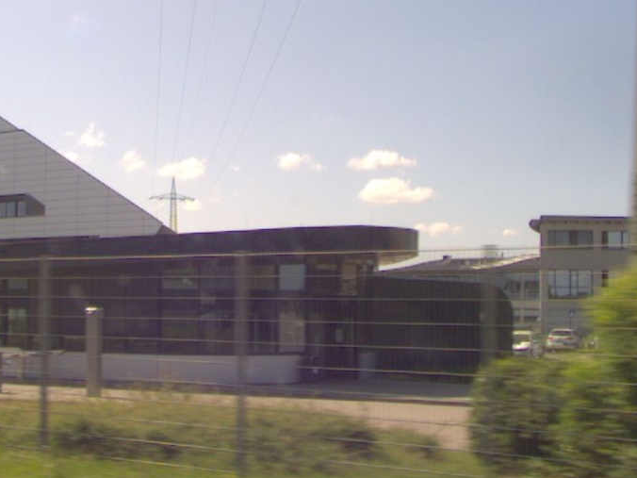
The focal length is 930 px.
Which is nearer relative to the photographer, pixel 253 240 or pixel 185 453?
pixel 185 453

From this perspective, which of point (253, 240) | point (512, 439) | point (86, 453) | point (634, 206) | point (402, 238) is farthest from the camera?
point (402, 238)

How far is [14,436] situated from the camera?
10.3 meters

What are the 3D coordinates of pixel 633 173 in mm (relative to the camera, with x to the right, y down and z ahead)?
(3588, -702, 11181)

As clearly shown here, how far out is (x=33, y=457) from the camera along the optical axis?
9.36 meters

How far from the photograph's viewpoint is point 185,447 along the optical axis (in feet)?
30.6

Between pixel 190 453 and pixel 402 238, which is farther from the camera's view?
pixel 402 238

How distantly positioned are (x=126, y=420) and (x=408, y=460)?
3839mm

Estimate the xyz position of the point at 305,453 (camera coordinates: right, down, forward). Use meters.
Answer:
(-0.16, 2.25, 9.98)

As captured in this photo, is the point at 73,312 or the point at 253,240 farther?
the point at 253,240

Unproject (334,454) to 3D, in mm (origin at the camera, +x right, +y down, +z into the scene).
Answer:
(148, 2329, 10332)

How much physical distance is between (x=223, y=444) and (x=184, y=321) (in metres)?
1.65

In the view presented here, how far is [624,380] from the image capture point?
8441 mm

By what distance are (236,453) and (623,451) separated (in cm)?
376

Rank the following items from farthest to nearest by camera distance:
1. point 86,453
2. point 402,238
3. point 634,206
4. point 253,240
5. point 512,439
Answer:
1. point 402,238
2. point 253,240
3. point 634,206
4. point 512,439
5. point 86,453

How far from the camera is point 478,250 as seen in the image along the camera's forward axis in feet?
25.5

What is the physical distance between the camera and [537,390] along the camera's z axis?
9.90 meters

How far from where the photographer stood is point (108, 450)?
982 cm

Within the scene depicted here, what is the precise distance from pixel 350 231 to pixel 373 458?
59.0ft

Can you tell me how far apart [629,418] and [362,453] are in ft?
11.4

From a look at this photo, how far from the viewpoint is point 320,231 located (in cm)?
2894

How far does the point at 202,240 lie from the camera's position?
1144 inches

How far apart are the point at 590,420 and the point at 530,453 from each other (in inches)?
49.6
